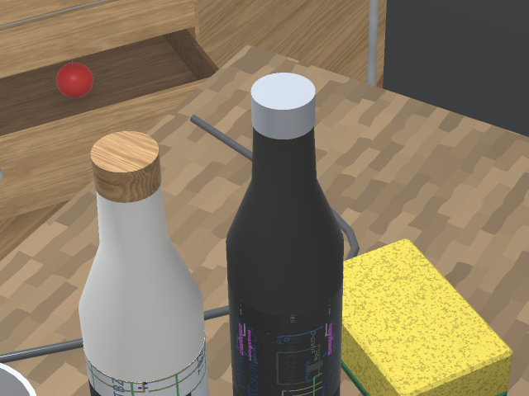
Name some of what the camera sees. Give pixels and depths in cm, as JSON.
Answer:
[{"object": "bottle", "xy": [139, 284], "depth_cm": 62.4}]

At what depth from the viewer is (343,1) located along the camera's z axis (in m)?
2.861

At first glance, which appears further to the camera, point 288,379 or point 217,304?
point 217,304

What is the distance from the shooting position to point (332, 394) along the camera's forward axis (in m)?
0.740

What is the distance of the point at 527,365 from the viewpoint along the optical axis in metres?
0.810

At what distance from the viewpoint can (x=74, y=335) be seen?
2.743ft

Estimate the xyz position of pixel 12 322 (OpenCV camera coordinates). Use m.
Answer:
(-0.156, 0.078, 0.845)

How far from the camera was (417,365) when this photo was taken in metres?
0.758

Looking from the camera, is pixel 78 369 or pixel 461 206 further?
pixel 461 206

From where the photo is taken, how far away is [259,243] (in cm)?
66.5

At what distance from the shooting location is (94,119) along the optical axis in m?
2.095

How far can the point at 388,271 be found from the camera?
81.7cm

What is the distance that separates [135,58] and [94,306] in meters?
1.746

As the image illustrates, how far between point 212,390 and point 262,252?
0.161 meters

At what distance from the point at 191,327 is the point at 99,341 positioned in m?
0.044

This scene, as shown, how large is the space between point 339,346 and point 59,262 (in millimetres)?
240

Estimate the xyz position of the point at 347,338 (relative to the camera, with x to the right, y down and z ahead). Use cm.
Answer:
(4.8, 8.1, 78.7)

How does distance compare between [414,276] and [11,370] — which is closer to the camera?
[11,370]
